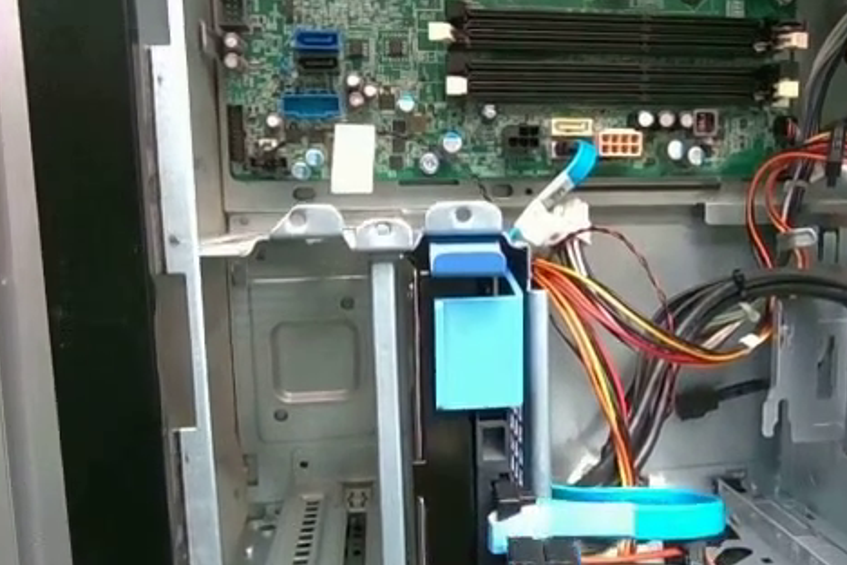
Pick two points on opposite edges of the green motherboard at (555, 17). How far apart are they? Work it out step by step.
Physical span ≈ 24.0 cm
Endpoints: (218, 17), (791, 17)
Span in pixels = 791 - 218 = 573 px
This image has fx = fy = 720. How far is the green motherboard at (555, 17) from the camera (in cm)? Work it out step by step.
Depth = focal length · physical span / span in pixels = 720 · 24.0 / 573 = 30.2 cm
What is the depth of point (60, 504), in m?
0.307
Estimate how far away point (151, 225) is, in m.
0.139
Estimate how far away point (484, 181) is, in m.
0.309
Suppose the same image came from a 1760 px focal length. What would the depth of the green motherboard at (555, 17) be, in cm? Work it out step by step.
Depth = focal length · physical span / span in pixels = 1760 · 24.0 / 573 = 73.7 cm
